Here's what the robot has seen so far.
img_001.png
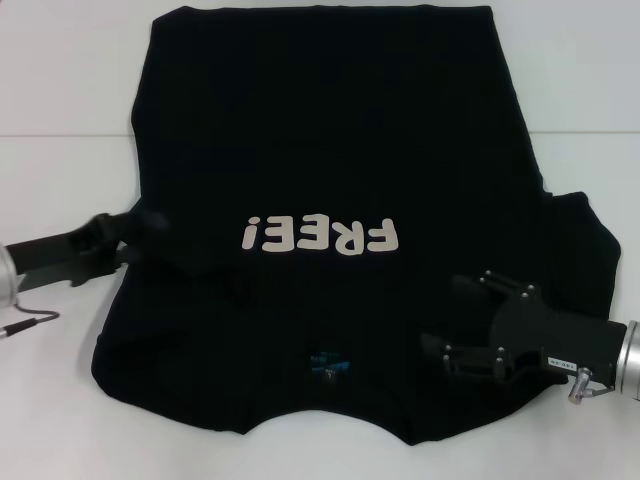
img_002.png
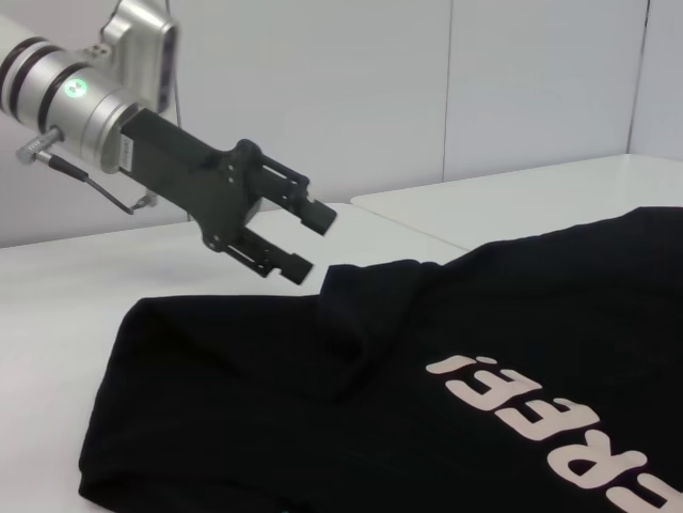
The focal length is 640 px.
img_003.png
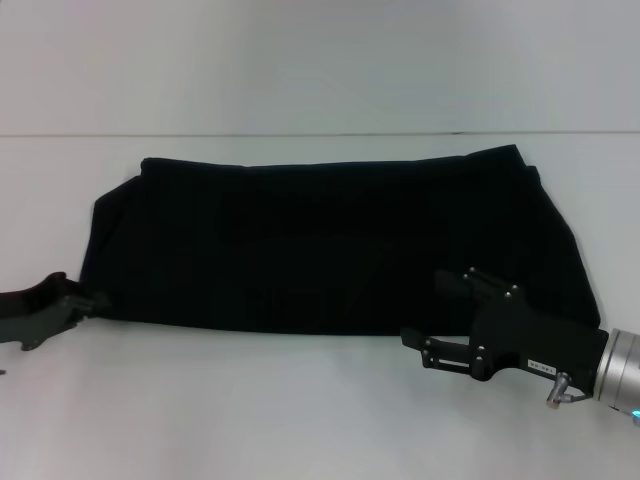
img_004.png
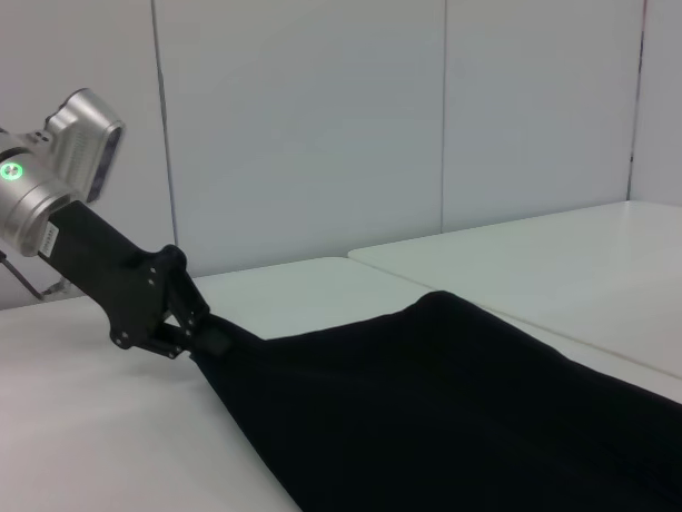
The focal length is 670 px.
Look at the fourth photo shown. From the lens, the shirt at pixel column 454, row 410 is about 43 centimeters away.
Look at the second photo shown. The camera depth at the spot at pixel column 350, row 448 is 34 centimeters.
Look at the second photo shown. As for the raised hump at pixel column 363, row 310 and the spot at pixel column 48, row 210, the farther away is the spot at pixel column 48, row 210.
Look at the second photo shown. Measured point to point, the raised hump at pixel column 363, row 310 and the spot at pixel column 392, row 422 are 14 centimeters apart.
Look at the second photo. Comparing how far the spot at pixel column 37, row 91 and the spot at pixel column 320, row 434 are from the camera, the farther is the spot at pixel column 37, row 91.
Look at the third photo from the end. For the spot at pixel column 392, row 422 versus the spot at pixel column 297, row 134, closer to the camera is the spot at pixel column 392, row 422.
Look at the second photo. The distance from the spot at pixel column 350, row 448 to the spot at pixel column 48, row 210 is 53 centimeters.
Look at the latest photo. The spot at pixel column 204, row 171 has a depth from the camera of 79 centimeters.
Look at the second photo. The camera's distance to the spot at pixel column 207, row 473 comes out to 32 centimeters.
